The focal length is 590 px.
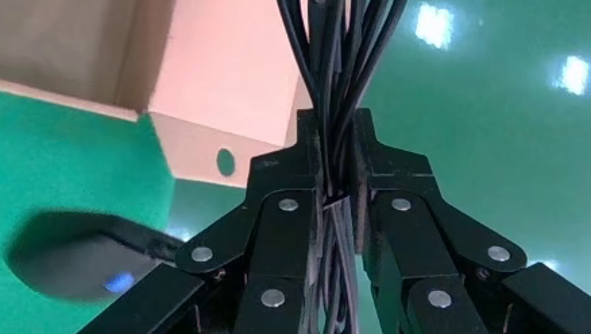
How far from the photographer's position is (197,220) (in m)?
0.513

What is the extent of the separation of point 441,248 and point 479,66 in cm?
65.0

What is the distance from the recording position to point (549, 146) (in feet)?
2.636

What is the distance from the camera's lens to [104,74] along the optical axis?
1.499 ft

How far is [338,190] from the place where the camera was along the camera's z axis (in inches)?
5.74

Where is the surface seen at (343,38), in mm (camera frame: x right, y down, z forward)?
(12, -32, 143)

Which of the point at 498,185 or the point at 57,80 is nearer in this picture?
the point at 57,80

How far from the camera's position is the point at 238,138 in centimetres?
52.4

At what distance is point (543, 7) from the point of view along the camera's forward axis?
2.511 feet

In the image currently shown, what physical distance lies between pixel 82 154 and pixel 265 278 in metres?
0.392

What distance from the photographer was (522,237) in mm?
788

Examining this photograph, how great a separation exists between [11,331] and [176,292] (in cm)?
40.5

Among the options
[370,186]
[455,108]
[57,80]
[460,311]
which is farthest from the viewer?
[455,108]

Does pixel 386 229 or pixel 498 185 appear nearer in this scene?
pixel 386 229

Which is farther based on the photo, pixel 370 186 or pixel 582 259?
pixel 582 259

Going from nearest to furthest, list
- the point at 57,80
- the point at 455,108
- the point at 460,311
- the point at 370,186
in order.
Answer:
the point at 460,311, the point at 370,186, the point at 57,80, the point at 455,108

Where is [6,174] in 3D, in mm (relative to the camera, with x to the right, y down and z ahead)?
(-207, 5, 424)

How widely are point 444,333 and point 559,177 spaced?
0.822 m

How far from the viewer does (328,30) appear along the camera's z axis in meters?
0.139

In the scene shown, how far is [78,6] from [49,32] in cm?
3.0

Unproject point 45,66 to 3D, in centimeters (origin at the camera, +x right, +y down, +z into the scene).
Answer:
(-18.4, -7.4, 42.9)

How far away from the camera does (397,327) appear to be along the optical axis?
0.096m

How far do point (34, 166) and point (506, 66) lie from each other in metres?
0.562
